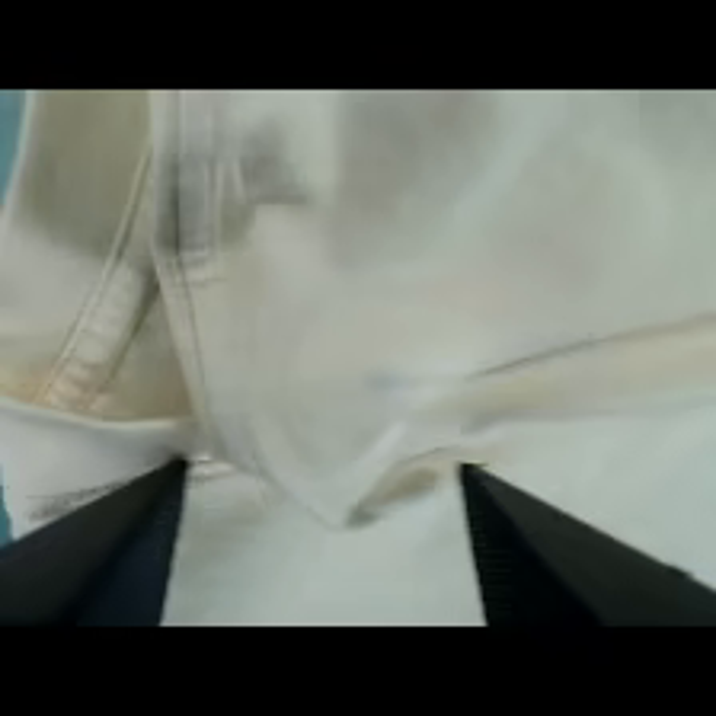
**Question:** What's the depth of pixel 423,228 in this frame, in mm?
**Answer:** 175 millimetres

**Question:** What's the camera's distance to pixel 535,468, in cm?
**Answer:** 23 centimetres

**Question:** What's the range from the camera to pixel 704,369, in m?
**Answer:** 0.24 metres

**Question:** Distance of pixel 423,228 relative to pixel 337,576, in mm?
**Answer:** 110 millimetres

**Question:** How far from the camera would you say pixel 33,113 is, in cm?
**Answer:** 13 centimetres

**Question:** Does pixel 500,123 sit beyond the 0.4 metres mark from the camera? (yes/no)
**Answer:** no

